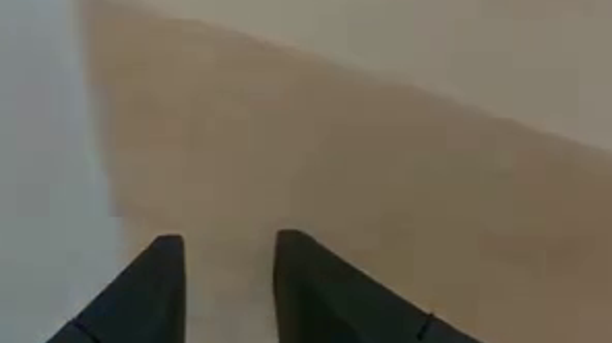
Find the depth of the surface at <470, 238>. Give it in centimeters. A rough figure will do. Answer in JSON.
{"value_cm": 11}

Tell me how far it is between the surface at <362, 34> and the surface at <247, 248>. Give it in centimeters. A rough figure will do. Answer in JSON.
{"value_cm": 4}

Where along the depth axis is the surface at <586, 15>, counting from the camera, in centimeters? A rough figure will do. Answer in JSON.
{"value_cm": 10}

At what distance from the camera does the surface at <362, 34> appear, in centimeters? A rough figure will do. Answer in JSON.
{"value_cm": 10}

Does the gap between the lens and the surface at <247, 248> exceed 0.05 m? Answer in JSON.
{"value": true}

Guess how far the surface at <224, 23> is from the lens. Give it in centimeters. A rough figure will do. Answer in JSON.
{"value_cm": 11}

